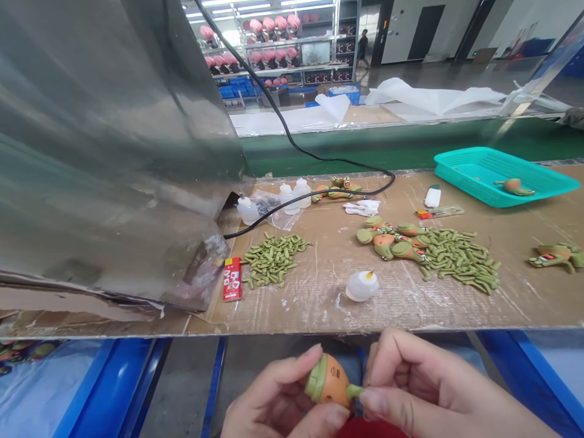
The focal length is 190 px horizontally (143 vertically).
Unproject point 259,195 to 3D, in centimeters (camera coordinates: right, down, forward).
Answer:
(-7.6, -7.3, 45.1)

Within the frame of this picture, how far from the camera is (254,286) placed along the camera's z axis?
0.305 metres

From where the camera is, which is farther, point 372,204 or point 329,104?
point 329,104

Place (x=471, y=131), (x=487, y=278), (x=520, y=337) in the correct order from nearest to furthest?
1. (x=487, y=278)
2. (x=520, y=337)
3. (x=471, y=131)

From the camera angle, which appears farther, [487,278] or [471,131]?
[471,131]

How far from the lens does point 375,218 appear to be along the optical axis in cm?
34.7

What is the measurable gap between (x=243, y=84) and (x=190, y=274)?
588.4cm

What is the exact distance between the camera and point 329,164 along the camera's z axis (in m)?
0.556

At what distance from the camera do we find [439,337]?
36.9 centimetres

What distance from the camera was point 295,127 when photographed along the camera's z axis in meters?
0.781

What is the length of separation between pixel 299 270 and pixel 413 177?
40.7cm

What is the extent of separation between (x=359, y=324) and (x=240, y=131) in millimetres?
964

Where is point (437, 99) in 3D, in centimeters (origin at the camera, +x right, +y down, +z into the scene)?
(61.9, -67.7, 75.5)

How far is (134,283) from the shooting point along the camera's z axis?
0.602ft

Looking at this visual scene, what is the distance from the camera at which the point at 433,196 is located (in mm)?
396

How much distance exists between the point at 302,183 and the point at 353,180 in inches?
6.96

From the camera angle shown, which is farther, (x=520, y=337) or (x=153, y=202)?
(x=520, y=337)

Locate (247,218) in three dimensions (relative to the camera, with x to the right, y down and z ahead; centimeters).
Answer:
(-8.8, -0.3, 38.3)

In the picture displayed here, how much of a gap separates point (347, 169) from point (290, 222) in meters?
0.284

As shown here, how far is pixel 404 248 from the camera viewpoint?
11.67 inches

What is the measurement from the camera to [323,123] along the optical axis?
76.9 cm

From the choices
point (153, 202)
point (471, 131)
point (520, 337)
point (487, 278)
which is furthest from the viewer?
point (471, 131)

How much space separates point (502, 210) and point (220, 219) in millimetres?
580
